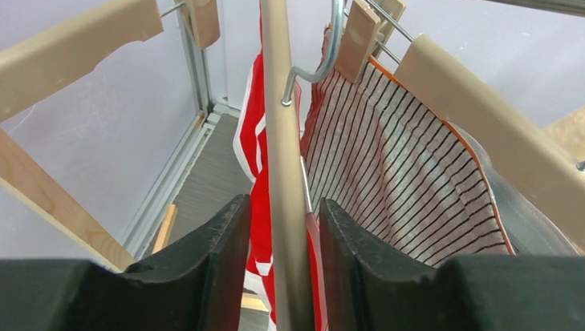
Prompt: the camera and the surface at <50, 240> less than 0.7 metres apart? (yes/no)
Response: yes

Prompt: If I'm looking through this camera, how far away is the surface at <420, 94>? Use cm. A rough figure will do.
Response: Around 19 centimetres.

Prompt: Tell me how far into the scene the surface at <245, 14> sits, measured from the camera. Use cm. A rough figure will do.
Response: I'd estimate 56 centimetres.

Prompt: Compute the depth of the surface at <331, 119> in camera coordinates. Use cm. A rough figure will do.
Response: Looks like 27 centimetres.

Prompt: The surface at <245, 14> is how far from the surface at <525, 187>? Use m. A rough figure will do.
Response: That's roughly 0.51 metres.

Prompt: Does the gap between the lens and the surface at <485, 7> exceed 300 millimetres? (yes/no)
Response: yes

